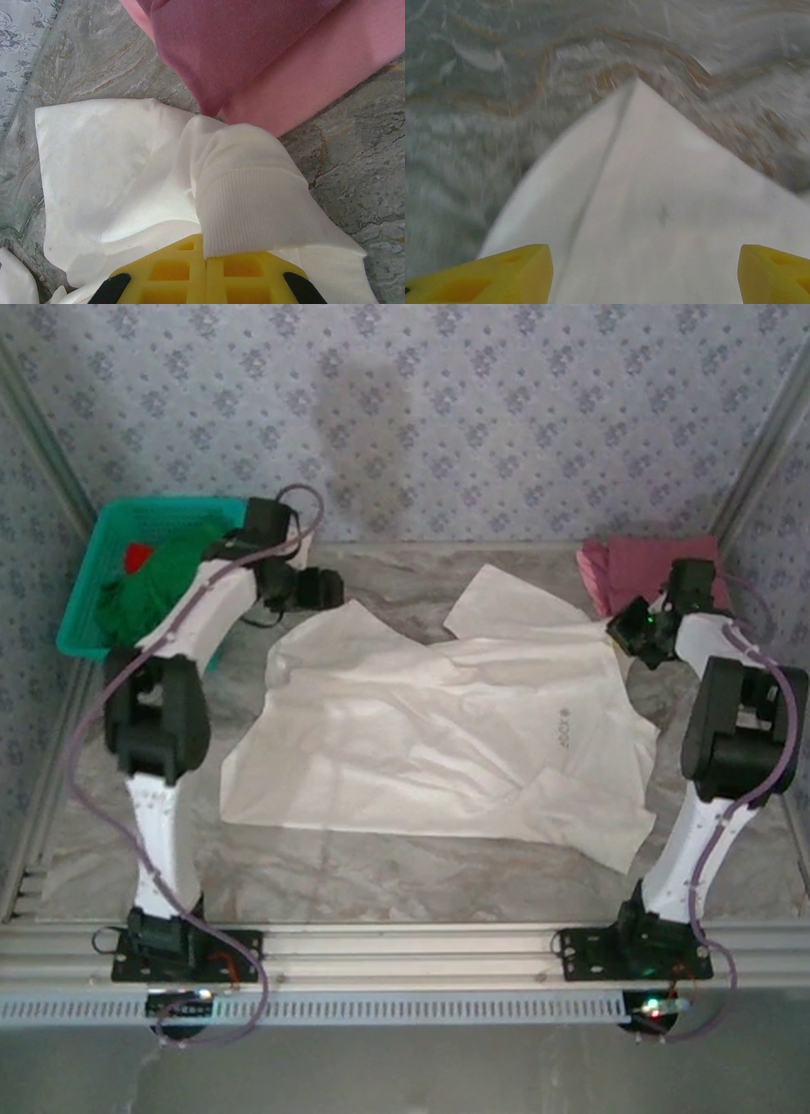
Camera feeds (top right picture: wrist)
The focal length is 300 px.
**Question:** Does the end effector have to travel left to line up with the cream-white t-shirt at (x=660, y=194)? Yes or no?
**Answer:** no

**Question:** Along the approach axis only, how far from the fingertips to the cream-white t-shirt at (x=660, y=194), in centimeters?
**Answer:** The cream-white t-shirt at (x=660, y=194) is 10.8 cm ahead.

